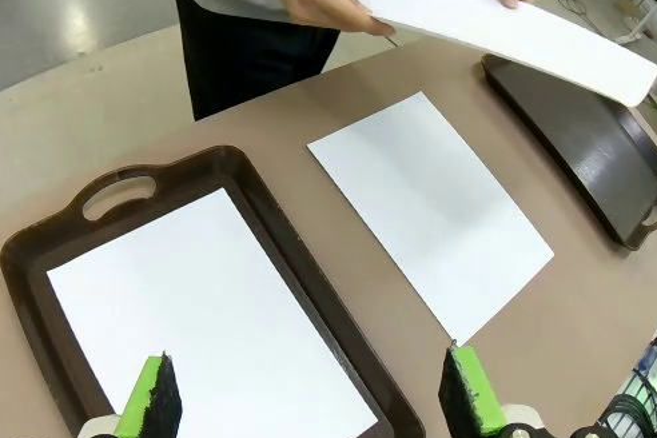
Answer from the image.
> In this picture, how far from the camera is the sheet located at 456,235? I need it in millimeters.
roughly 570 millimeters
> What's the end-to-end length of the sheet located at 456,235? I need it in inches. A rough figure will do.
roughly 12 inches
